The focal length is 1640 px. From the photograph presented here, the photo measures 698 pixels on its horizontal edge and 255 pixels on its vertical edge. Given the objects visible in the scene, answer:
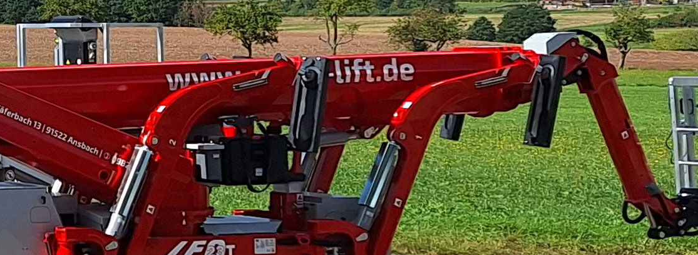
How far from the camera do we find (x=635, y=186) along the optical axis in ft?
43.2

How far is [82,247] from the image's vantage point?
11.2 metres

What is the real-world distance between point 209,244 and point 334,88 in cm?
154

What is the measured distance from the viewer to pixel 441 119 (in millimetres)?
12690

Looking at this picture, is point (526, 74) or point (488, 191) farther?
point (488, 191)

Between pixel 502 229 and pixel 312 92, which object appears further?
pixel 502 229

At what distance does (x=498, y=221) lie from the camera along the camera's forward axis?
60.5ft

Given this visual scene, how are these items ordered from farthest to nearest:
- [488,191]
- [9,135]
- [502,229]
[488,191] → [502,229] → [9,135]

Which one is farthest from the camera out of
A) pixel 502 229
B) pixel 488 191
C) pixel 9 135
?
pixel 488 191

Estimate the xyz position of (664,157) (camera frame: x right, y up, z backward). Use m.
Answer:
(5.98, -0.57, -31.19)

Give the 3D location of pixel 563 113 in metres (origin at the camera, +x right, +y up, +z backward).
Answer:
(6.69, 0.43, -51.27)

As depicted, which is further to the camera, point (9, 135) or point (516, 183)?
point (516, 183)

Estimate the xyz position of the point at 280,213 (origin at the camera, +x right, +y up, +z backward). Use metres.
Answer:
(-0.52, -0.66, -12.45)

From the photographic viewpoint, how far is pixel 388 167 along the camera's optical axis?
39.5 ft

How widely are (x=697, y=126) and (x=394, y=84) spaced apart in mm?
2748

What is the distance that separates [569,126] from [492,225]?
2537cm

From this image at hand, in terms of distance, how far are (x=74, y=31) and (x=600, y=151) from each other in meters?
19.6

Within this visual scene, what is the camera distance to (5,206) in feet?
36.4

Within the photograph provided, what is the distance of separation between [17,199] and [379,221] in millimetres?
2669

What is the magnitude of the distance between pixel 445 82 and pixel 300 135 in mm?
1321

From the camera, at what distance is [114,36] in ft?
261

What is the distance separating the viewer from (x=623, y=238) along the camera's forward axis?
16887 millimetres

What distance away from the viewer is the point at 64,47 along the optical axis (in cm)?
1519
